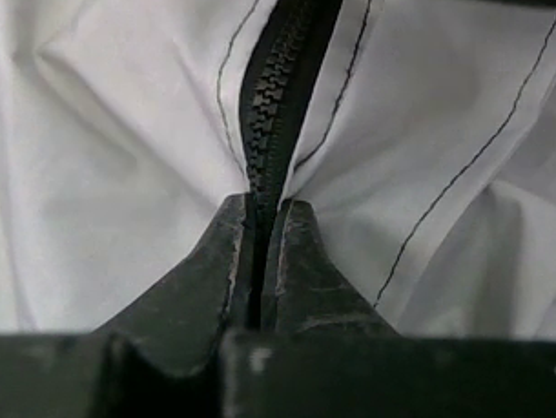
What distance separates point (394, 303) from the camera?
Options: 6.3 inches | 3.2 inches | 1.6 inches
6.3 inches
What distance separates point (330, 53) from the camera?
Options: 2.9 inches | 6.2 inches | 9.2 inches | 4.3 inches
6.2 inches
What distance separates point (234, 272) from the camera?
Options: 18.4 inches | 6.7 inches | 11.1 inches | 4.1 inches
4.1 inches
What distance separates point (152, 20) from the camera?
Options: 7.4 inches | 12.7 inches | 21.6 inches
7.4 inches
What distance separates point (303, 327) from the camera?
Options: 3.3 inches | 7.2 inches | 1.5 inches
3.3 inches
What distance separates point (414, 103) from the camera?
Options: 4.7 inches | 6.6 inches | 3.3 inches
6.6 inches
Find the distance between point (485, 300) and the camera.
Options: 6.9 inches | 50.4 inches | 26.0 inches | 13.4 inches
6.9 inches
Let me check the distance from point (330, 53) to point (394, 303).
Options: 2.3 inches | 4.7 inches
2.3 inches
